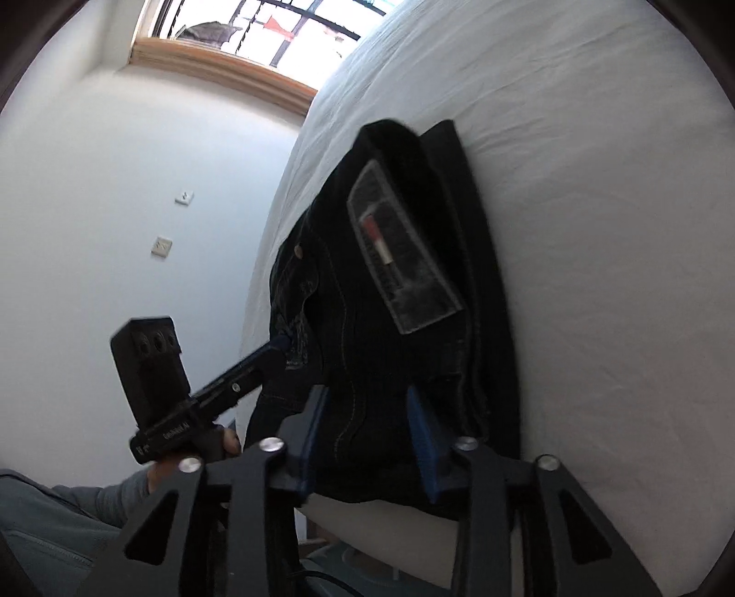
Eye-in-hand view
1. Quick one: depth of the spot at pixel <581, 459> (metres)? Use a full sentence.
The camera sees the spot at pixel <581, 459> at a depth of 0.078 m.
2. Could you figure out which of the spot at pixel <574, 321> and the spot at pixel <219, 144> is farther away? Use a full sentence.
Of the spot at pixel <574, 321> and the spot at pixel <219, 144>, the one sitting further away is the spot at pixel <219, 144>.
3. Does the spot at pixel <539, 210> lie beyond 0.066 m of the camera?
yes
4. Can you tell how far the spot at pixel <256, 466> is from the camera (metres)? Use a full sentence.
The distance from the camera to the spot at pixel <256, 466> is 0.069 m.
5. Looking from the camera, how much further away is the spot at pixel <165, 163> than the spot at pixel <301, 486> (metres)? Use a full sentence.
The spot at pixel <165, 163> is farther from the camera than the spot at pixel <301, 486> by 1.061 m.
